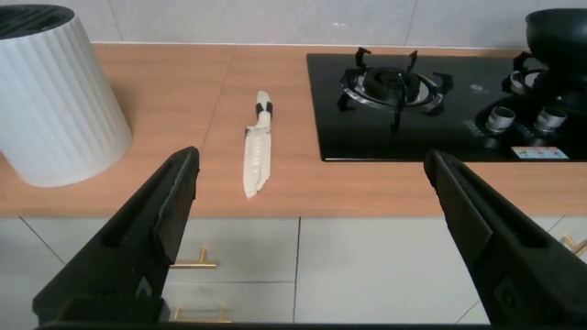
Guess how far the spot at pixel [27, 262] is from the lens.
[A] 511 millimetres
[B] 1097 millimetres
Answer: [A] 511 millimetres
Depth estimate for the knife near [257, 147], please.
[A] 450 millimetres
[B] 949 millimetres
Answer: [A] 450 millimetres
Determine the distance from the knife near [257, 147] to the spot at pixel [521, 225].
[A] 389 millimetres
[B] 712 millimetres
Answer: [A] 389 millimetres
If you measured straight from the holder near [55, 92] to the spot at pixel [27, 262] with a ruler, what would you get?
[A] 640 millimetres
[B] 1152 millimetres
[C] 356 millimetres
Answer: [C] 356 millimetres
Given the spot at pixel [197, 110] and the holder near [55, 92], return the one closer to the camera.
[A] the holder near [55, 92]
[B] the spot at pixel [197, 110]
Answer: [A] the holder near [55, 92]
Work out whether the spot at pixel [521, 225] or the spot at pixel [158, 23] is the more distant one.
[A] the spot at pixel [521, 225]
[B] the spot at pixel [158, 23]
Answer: [B] the spot at pixel [158, 23]
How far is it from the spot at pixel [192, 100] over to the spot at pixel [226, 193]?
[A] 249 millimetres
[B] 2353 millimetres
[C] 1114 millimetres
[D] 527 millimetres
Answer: [A] 249 millimetres
